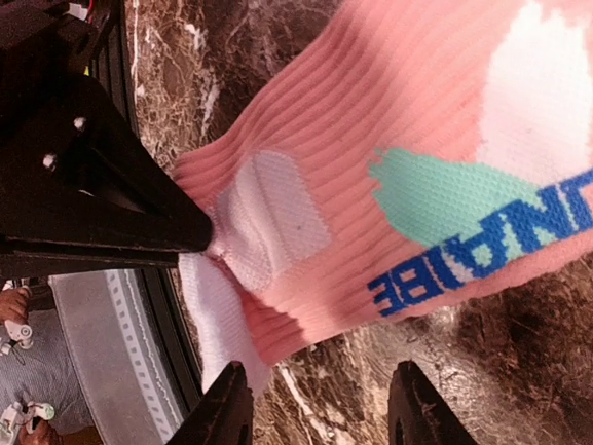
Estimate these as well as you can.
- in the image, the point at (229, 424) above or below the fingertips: below
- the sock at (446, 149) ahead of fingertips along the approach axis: 23 mm
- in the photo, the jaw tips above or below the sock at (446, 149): below
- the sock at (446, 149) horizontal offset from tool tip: right: 27 mm
